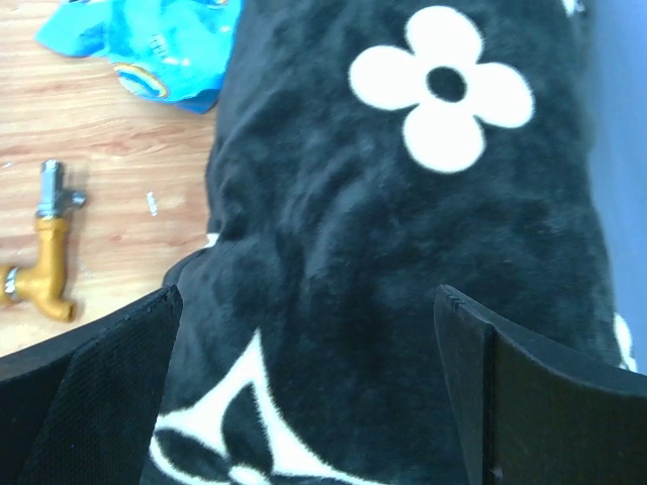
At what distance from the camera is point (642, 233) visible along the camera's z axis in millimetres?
388

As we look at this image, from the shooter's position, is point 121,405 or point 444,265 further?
point 444,265

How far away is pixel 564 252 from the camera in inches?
10.11

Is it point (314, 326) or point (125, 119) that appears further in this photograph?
point (125, 119)

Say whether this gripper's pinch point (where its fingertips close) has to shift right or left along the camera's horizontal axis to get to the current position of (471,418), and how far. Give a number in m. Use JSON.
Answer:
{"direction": "right", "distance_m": 0.043}

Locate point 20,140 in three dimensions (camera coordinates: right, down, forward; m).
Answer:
(-0.319, -0.107, 0.455)

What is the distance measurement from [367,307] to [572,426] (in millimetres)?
169

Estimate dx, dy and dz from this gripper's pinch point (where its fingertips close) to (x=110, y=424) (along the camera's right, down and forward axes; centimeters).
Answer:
(-4.3, 2.3, -5.0)

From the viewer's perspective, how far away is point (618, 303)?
1.389 feet

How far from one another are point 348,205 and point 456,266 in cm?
6.9

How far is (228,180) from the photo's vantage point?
0.277 m

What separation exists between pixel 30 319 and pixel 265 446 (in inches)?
11.84

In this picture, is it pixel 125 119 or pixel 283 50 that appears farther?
pixel 125 119

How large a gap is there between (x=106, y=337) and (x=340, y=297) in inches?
5.89

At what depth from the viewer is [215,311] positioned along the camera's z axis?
0.818ft

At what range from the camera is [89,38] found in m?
0.473

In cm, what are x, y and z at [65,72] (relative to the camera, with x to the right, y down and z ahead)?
(-28.8, -19.0, 48.0)

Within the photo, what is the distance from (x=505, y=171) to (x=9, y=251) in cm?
45.0

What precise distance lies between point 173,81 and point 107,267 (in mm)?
198

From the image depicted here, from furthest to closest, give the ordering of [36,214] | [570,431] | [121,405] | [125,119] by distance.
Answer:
[125,119]
[36,214]
[121,405]
[570,431]

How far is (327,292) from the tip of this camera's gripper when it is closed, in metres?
0.088

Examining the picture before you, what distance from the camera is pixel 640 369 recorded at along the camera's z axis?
1.321ft

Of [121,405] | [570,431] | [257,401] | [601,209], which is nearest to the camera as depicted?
[570,431]

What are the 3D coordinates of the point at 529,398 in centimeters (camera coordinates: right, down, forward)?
(3.8, 2.9, 8.0)

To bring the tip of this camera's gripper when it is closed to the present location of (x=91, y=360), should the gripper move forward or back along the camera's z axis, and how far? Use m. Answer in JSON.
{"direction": "back", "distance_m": 0.058}

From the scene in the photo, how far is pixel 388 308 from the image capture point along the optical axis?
9.24 inches

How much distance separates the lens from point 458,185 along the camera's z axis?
24.6cm
